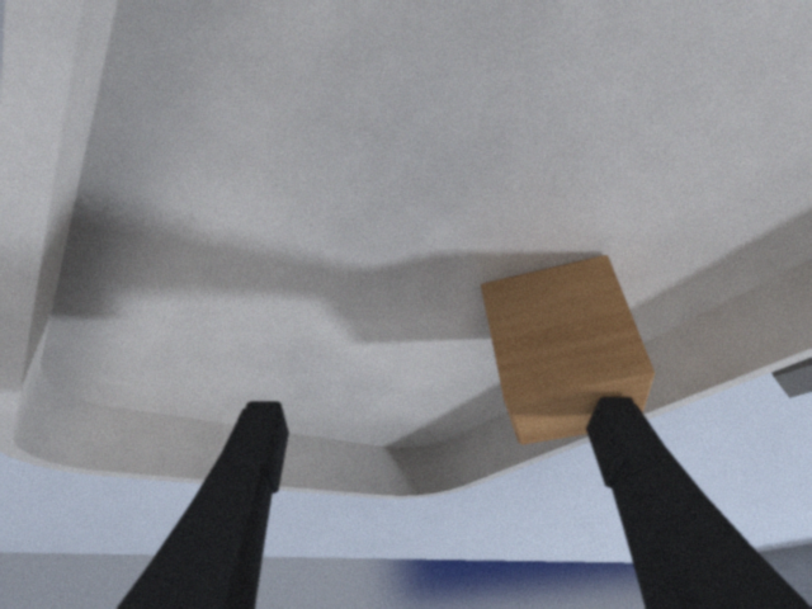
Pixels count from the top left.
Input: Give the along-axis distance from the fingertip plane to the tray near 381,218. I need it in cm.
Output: The tray near 381,218: 3 cm.
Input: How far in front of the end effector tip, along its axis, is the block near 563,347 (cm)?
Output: About 1 cm.
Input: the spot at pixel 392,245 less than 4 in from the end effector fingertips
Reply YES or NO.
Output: YES
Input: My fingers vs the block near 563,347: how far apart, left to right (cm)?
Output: About 3 cm right, I think.
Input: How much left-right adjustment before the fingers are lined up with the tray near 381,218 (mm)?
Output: Should be 13 mm left.
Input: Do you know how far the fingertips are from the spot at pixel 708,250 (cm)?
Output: 8 cm from the fingertips.
